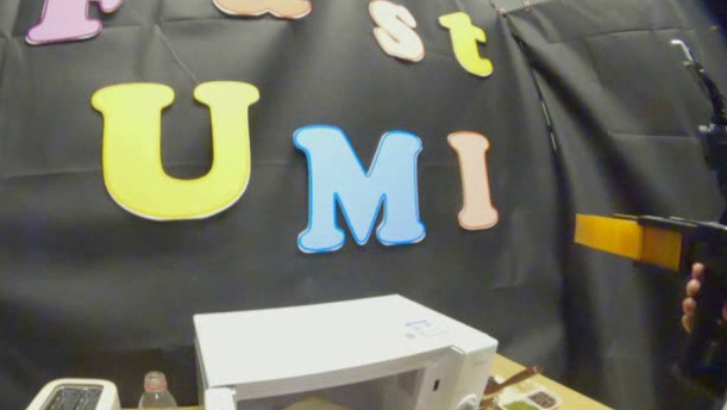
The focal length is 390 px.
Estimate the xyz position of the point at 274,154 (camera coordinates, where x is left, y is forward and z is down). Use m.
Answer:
(0.190, 0.815, -0.127)

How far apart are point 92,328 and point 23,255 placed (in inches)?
8.73

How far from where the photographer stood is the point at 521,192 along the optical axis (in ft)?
4.040

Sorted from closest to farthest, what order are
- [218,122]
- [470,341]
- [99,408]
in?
[99,408] < [470,341] < [218,122]

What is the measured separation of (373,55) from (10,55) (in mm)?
914

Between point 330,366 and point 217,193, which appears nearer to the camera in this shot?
point 330,366

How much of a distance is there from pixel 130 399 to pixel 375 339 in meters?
0.552

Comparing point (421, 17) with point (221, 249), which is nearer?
point (221, 249)

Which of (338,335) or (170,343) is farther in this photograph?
(170,343)

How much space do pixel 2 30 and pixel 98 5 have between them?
9.69 inches

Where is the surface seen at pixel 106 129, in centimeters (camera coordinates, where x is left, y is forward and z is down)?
(49.0, 61.8, -19.0)

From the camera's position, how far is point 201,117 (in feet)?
2.432

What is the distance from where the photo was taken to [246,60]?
81.0 centimetres

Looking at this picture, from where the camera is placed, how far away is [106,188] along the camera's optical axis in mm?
605

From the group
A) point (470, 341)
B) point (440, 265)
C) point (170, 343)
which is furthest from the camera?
point (440, 265)

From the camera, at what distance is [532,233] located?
4.020 ft

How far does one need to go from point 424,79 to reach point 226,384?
1035mm

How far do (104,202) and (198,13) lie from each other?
0.570 m

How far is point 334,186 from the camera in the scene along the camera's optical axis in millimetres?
887

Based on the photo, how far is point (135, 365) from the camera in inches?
23.75

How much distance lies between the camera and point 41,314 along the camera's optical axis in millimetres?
505

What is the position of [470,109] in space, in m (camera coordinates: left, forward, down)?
(-0.369, 1.179, -0.347)

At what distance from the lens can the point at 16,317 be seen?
474 millimetres
